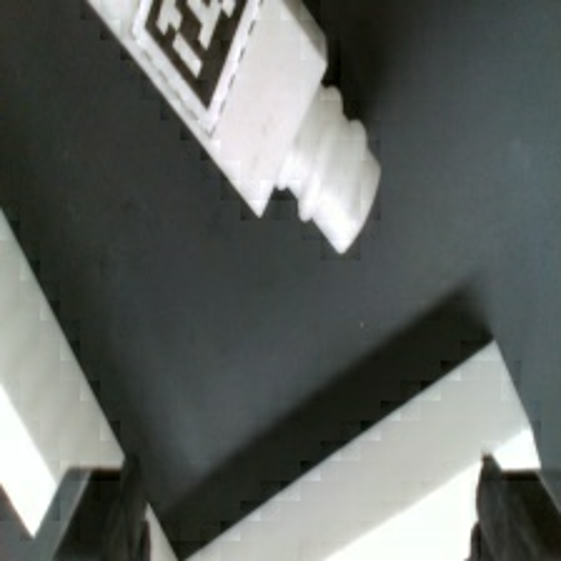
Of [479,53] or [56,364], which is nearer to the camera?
[479,53]

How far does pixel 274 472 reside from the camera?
0.168 m

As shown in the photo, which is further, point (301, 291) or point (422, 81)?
point (301, 291)

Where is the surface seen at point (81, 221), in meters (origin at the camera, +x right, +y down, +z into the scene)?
(-0.075, -0.011, 0.146)

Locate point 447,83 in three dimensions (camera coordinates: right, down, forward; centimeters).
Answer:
(5.1, -3.4, 12.5)

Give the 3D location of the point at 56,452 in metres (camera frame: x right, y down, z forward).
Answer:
(-0.084, 0.036, 0.146)

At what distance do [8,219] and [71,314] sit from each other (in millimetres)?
29

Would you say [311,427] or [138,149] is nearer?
[138,149]

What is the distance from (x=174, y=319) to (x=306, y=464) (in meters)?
0.064

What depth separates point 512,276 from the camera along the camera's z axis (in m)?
0.139

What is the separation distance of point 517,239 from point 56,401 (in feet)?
0.555

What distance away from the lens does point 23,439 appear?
0.140m

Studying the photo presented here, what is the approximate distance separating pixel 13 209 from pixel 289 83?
11.3cm

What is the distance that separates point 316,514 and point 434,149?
0.287 feet

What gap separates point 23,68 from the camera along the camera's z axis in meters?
0.135

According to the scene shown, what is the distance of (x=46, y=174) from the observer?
14.3 cm

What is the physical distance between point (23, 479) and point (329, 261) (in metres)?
0.120

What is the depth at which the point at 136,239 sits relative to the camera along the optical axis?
0.480ft

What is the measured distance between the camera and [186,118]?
104 millimetres

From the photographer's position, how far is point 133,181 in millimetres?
141

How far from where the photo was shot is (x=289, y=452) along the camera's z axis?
16.5cm
